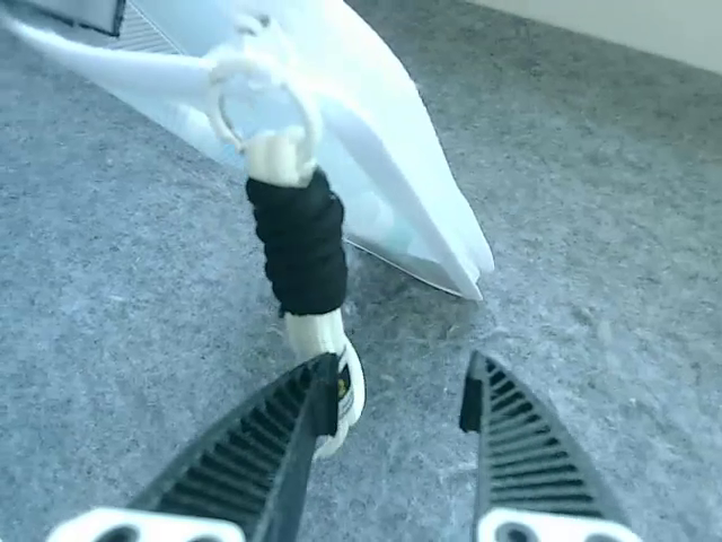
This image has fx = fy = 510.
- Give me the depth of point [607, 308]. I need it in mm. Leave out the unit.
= 272
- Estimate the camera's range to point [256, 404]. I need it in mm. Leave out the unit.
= 107
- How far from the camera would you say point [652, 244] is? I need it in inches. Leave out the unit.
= 11.6
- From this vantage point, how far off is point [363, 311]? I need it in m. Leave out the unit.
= 0.280
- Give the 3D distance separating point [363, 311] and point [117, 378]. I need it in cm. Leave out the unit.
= 13.3
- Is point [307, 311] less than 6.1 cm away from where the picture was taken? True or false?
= false
